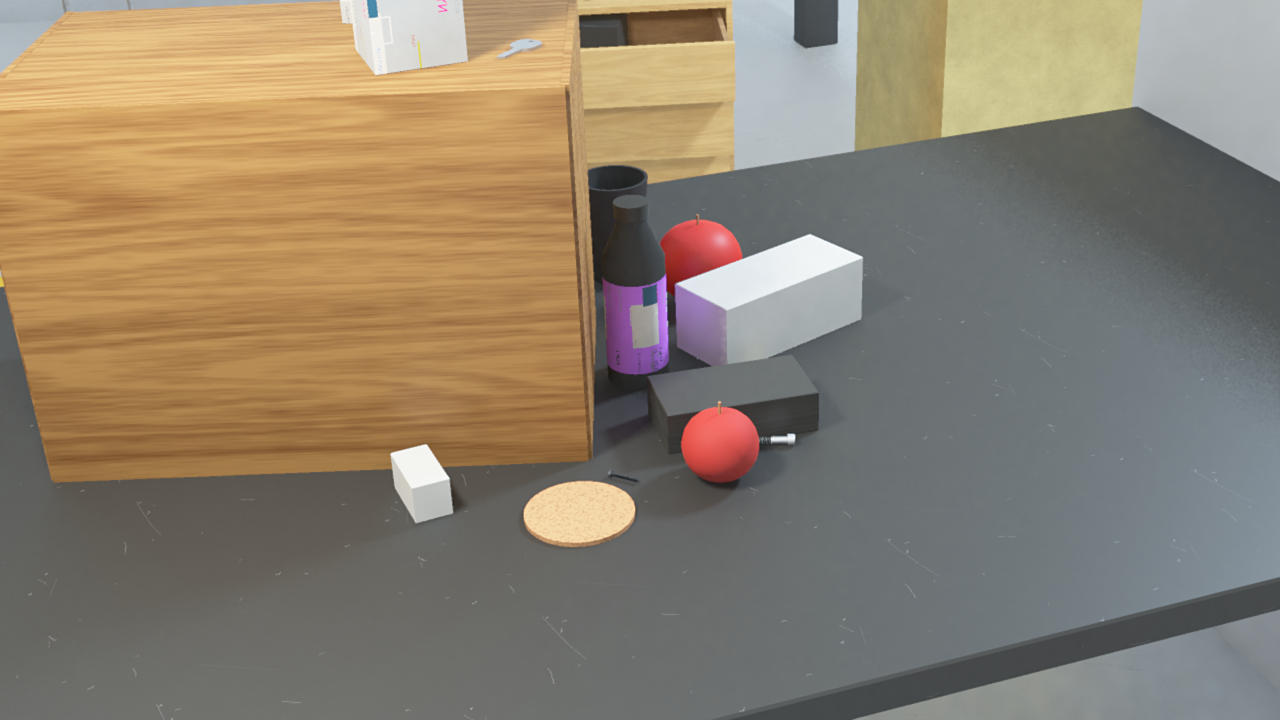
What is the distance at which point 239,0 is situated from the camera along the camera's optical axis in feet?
15.829

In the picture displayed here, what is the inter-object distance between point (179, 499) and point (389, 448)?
0.170 metres

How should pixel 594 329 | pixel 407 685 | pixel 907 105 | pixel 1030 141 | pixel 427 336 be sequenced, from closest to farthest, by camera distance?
pixel 407 685
pixel 427 336
pixel 594 329
pixel 1030 141
pixel 907 105

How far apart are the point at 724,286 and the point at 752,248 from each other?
0.783 feet

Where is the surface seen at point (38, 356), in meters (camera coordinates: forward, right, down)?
(1.279, -0.471, -0.003)

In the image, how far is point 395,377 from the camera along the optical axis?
50.83 inches

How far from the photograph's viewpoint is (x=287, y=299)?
1.258m

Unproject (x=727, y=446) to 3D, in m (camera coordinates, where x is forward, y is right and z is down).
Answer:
(1.259, 0.068, 0.067)

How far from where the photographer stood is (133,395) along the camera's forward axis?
1.296 meters

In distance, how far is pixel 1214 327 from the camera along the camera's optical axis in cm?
149.4

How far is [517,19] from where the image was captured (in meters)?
1.341

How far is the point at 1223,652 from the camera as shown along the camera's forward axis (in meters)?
2.030

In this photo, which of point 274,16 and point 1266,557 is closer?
point 1266,557

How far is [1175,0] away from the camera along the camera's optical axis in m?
1.914

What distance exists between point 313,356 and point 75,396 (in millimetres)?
195

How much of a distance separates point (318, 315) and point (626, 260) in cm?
26.8

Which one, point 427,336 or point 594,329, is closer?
point 427,336
